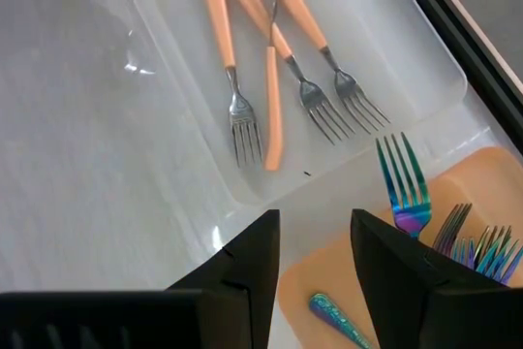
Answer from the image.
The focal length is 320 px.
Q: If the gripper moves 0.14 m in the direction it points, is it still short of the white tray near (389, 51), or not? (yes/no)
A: Yes.
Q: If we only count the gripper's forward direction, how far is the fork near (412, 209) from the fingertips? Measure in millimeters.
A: Something like 88 mm.
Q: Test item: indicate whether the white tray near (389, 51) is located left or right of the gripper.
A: Hmm, right.
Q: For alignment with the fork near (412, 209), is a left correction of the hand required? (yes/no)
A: No.
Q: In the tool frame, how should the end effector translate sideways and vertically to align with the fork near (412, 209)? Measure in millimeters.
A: Go 66 mm to the right and 38 mm down.
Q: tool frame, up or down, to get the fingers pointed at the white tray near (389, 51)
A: Shift up.
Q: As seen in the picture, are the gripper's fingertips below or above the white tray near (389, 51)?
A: The gripper's fingertips appear below the white tray near (389, 51) in the picture.
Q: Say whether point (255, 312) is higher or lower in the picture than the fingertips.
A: Point (255, 312) is lower in the picture.
